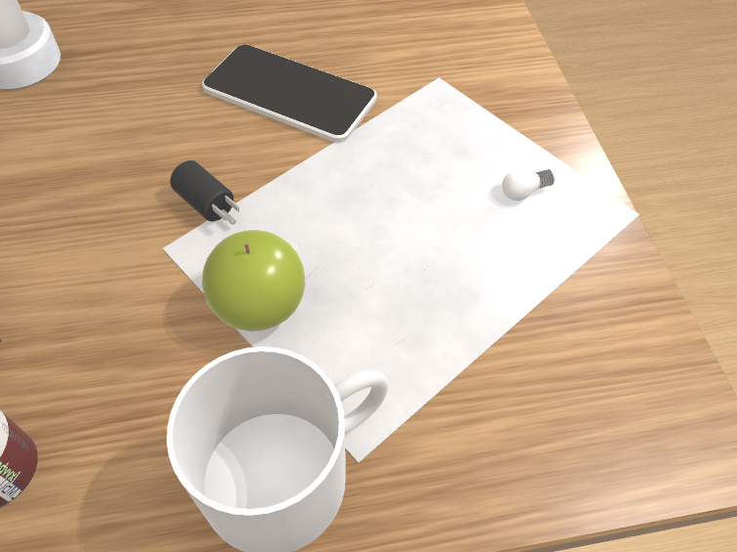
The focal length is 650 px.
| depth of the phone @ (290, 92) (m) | 0.602 |
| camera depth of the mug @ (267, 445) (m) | 0.416 |
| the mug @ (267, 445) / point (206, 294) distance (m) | 0.108 |
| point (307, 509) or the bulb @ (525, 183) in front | point (307, 509) |
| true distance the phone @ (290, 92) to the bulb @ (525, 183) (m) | 0.232 |
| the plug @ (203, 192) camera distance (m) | 0.503 |
